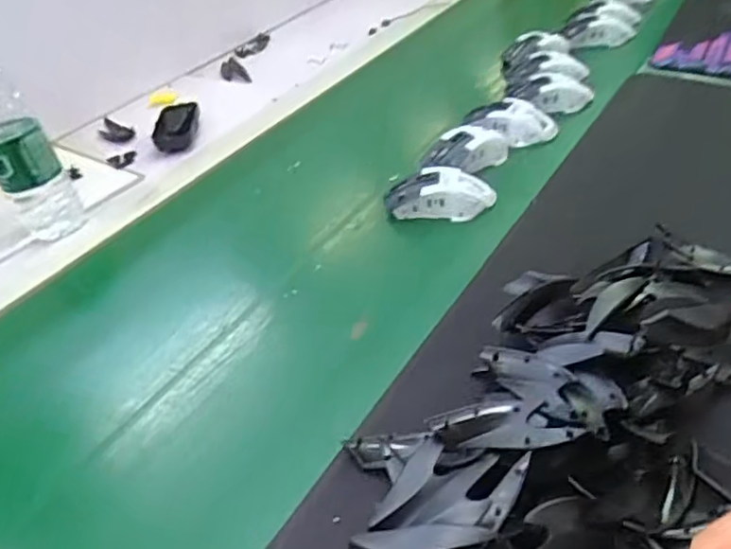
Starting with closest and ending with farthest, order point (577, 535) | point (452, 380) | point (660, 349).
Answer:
1. point (577, 535)
2. point (660, 349)
3. point (452, 380)

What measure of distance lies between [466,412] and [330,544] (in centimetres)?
12.1

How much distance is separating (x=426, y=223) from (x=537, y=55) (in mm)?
443

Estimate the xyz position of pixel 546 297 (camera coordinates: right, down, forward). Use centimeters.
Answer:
(14.3, 1.8, 49.6)

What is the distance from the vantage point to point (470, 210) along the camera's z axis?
0.675 meters

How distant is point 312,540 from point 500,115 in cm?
57.6

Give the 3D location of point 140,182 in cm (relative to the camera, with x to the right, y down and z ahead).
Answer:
(-27.5, -11.3, 80.5)

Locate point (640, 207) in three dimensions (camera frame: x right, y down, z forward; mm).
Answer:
(343, -83, 772)

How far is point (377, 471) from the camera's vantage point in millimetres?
430

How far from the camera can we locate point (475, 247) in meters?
0.679

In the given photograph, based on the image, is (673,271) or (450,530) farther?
(673,271)

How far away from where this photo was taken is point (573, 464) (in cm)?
40.7

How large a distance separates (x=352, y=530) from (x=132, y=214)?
1.580 ft

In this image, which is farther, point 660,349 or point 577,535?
point 660,349

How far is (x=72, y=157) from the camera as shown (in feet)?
2.864

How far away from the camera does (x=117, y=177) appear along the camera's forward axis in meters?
0.816

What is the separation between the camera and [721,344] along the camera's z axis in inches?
18.66

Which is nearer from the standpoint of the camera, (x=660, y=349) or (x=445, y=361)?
(x=660, y=349)

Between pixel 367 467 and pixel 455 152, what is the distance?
0.424m

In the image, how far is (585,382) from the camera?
16.72 inches

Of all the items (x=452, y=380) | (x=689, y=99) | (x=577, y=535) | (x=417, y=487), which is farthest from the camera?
(x=689, y=99)

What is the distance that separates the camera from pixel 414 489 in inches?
15.52

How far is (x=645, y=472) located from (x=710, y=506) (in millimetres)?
43
